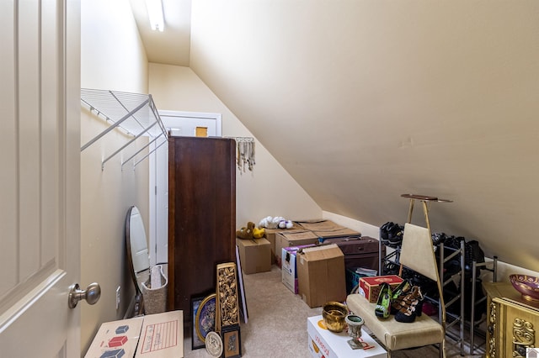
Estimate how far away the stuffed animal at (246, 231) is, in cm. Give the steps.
Edges: (236, 231), (253, 231)
True span across the view ≈ 23.5 cm
Apparent span = 253 - 236 = 17 px
Focal length ≈ 260 px
Depth = focal length · true span / apparent span = 260 · 23.5 / 17 = 359.4 cm
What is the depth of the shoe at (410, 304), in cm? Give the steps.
Edges: (418, 286), (404, 323)
True span across the view ≈ 24.4 cm
Apparent span = √((418 - 404)² + (323 - 286)²) = 40 px
Depth = focal length · true span / apparent span = 260 · 24.4 / 40 = 158.6 cm
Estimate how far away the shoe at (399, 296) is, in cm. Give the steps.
Edges: (410, 281), (391, 313)
True span across the view ≈ 24.1 cm
Apparent span = √((410 - 391)² + (313 - 281)²) = 37 px
Depth = focal length · true span / apparent span = 260 · 24.1 / 37 = 169.4 cm
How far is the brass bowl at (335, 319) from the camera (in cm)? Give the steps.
Edges: (334, 301), (335, 332)
True span across the view ≈ 20.6 cm
Apparent span = √((335 - 334)² + (332 - 301)²) = 31 px
Depth = focal length · true span / apparent span = 260 · 20.6 / 31 = 172.8 cm
